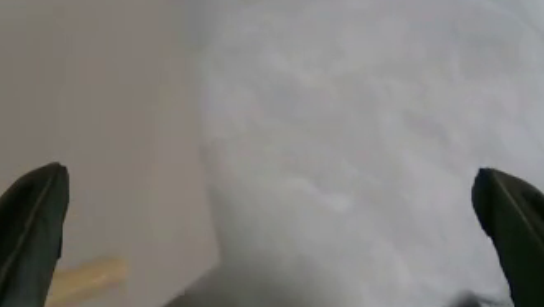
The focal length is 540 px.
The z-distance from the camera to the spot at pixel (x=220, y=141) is 0.773 m.
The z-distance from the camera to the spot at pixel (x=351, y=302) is 0.737 m.
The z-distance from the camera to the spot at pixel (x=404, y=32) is 0.769 m.
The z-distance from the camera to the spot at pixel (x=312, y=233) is 0.750 m.
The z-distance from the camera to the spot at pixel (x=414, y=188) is 0.749 m.
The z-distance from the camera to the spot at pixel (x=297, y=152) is 0.764 m.
